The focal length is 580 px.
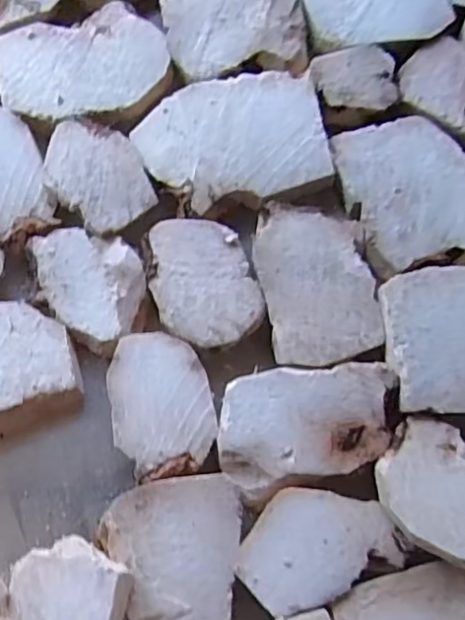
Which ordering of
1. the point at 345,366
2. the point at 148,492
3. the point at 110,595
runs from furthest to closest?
the point at 345,366 → the point at 148,492 → the point at 110,595

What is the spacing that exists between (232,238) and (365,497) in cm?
16.7

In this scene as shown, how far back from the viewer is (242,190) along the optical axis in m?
0.376

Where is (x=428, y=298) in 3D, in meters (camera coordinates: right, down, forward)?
(0.104, -0.002, 0.358)

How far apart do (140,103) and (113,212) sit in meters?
0.083

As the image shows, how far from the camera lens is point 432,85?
42.6 centimetres

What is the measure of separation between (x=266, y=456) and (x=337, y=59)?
252 millimetres

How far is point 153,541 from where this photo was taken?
0.296 meters

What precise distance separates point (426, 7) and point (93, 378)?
324 millimetres

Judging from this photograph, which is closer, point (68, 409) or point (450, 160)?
point (68, 409)

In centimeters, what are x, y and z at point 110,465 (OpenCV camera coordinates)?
(-7.3, 9.3, 32.5)

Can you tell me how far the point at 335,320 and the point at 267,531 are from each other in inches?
4.92

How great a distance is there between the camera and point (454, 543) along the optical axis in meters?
0.294

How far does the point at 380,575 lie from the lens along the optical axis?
305 millimetres

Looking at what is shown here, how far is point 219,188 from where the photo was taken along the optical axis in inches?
14.77

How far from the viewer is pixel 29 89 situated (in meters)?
0.395

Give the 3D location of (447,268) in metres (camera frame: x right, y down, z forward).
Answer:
(0.117, -0.018, 0.373)

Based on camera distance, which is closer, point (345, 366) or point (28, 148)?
point (345, 366)

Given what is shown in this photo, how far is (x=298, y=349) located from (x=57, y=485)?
0.160m

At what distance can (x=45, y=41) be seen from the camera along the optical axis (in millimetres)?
407

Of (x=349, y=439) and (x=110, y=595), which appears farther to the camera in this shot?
(x=349, y=439)

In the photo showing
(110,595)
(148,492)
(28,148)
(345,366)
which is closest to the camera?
(110,595)

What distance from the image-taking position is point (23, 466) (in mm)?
316
